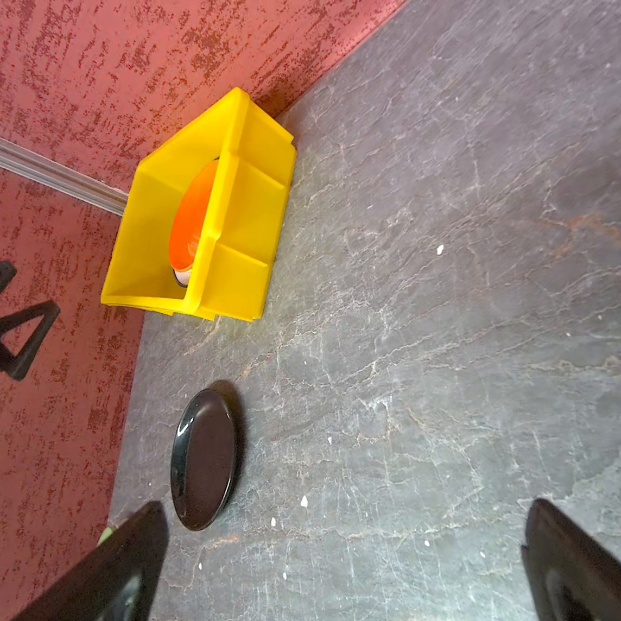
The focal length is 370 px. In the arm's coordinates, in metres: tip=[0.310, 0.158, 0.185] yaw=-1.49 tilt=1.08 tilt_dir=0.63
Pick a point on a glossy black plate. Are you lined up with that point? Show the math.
Glossy black plate: at (203, 462)
Spot straight below the gripper: (547, 495)
Gap right in the image ≈ -0.381 m
Gap up in the image ≈ 0.027 m
Image right, in the arm's axes = (cos(yaw), sin(yaw)) = (cos(-1.49), sin(-1.49)) = (0.081, -0.997)
Image up, in the arm's axes = (-sin(yaw), cos(yaw)) = (0.997, 0.081)
Move = gap right × image right + gap up × image up = -0.381 × (0.081, -0.997) + 0.027 × (0.997, 0.081) = (-0.004, 0.382) m
New position = tip + move = (0.310, 0.158) + (-0.004, 0.382) = (0.306, 0.540) m
Length of the move = √((-0.004)² + 0.382²) = 0.382 m
Lined up (within 0.02 m)? 0.382 ≥ 0.02, so no
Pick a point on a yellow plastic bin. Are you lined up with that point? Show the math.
Yellow plastic bin: at (232, 132)
Spot straight below the gripper: (547, 495)
Gap right in the image ≈ -0.214 m
Gap up in the image ≈ 0.335 m
Image right, in the arm's axes = (cos(yaw), sin(yaw)) = (cos(-1.49), sin(-1.49)) = (0.081, -0.997)
Image up, in the arm's axes = (-sin(yaw), cos(yaw)) = (0.997, 0.081)
Move = gap right × image right + gap up × image up = -0.214 × (0.081, -0.997) + 0.335 × (0.997, 0.081) = (0.317, 0.240) m
New position = tip + move = (0.310, 0.158) + (0.317, 0.240) = (0.627, 0.398) m
Length of the move = √(0.317² + 0.240²) = 0.398 m
Lined up (within 0.02 m)? 0.398 ≥ 0.02, so no
